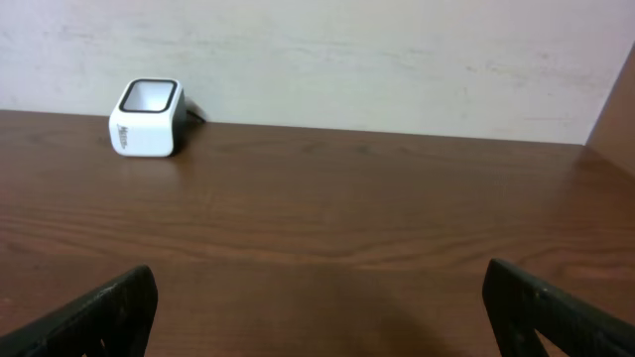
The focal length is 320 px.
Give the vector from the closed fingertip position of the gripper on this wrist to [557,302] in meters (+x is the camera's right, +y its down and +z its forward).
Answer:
(0.053, -0.007, -0.025)

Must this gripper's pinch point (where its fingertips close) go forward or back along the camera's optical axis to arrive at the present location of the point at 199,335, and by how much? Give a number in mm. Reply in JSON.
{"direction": "forward", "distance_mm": 151}

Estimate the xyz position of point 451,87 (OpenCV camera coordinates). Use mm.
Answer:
(244, -159, 571)

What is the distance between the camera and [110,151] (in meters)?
0.483

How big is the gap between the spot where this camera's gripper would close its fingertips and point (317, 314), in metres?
0.192

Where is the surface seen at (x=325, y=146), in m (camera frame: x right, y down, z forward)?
(0.019, -0.052, 0.544)

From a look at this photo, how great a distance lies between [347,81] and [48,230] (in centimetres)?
46.7

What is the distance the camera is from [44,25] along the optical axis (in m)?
0.520

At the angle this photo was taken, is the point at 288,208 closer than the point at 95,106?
Yes

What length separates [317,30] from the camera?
1.719ft

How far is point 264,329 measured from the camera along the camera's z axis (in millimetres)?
253

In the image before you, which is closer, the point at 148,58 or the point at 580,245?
the point at 580,245

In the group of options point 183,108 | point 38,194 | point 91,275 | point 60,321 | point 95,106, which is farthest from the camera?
point 95,106

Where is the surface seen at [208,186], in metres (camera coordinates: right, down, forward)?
(-0.138, 0.013, 0.420)

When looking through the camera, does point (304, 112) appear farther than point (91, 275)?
Yes

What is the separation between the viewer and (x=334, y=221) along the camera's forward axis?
0.376 metres

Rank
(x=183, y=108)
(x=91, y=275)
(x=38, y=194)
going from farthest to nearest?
1. (x=183, y=108)
2. (x=38, y=194)
3. (x=91, y=275)

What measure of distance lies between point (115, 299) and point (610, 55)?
2.496 ft

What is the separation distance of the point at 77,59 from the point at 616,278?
81.0 centimetres

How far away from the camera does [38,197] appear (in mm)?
377

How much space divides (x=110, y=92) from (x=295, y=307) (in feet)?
1.750

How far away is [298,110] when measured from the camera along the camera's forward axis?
593 millimetres

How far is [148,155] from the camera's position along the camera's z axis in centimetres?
46.9

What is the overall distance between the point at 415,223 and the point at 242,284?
210mm

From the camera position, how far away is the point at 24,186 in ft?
1.293

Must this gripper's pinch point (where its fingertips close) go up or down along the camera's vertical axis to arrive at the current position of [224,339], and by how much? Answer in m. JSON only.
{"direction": "down", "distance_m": 0.089}

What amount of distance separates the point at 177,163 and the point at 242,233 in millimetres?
188
